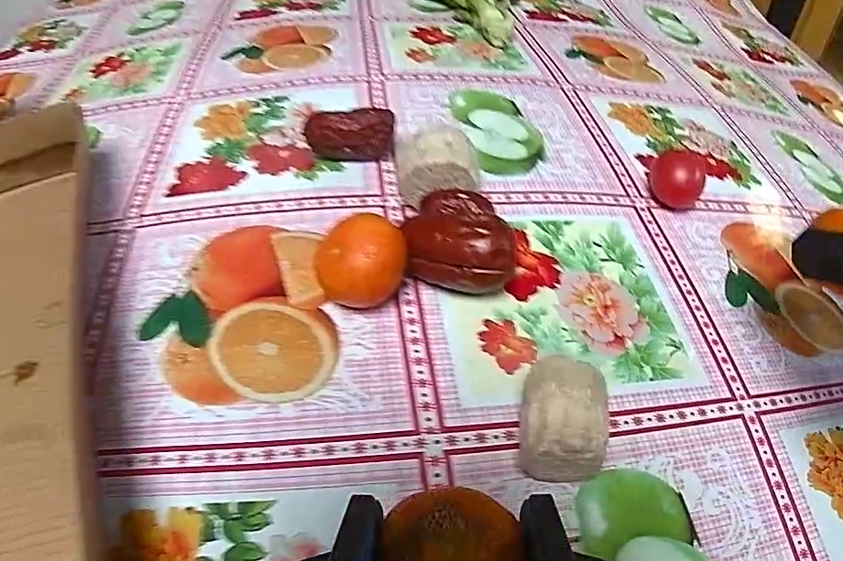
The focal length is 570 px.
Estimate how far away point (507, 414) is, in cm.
18.7
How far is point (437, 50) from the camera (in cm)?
34.9
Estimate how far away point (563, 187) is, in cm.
26.7
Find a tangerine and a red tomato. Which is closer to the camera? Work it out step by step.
Tangerine: at (363, 255), depth ≈ 18.9 cm
Red tomato: at (678, 173), depth ≈ 25.4 cm
Depths: 18.9 < 25.4
Closer: tangerine
